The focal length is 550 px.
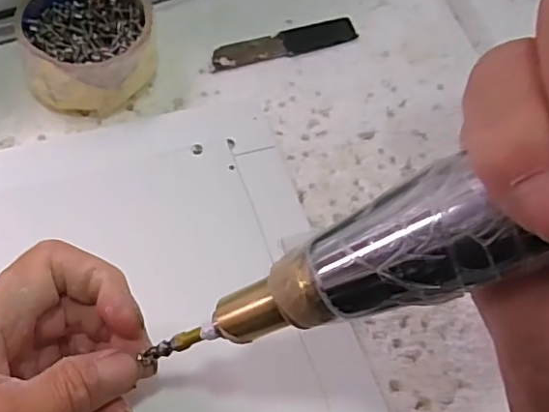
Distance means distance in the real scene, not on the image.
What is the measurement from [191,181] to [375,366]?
147mm

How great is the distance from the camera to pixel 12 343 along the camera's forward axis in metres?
0.19

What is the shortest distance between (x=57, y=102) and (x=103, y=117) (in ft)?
0.10

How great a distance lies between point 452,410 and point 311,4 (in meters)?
0.28

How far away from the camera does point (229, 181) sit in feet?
1.07

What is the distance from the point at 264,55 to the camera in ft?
1.29

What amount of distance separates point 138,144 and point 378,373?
19.1cm

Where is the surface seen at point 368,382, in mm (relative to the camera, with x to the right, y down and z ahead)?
(46, 90, 280)

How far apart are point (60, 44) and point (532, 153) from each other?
0.30 metres

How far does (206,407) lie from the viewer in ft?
0.83

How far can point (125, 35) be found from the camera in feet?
1.14

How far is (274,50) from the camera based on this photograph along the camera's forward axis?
39.6 centimetres

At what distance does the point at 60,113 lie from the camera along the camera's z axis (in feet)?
1.13

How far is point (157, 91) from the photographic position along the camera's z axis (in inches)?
14.44

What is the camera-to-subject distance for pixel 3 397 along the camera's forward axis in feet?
0.56

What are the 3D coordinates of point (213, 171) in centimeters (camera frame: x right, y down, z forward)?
(-3.9, -1.9, 33.0)

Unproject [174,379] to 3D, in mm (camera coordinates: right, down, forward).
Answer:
(-49, 85, 256)
